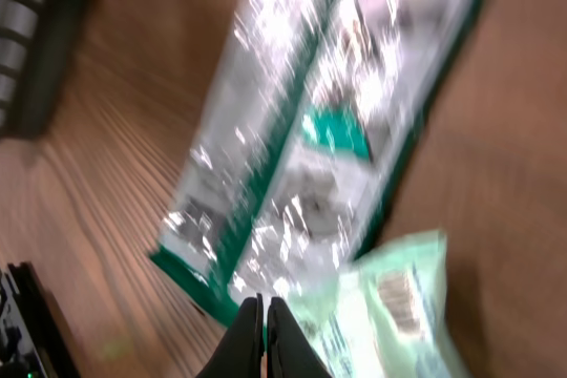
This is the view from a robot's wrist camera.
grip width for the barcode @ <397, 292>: 0.6 inches.
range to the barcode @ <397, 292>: 6.2 inches.
